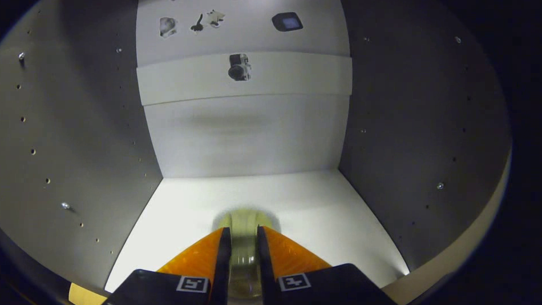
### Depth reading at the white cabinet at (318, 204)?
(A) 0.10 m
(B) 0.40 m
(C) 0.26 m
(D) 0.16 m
(C) 0.26 m

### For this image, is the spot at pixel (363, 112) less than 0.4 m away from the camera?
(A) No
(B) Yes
(B) Yes

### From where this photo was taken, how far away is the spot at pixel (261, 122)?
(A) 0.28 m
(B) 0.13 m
(A) 0.28 m

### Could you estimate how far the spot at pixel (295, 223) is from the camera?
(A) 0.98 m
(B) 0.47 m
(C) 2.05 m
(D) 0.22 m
(D) 0.22 m

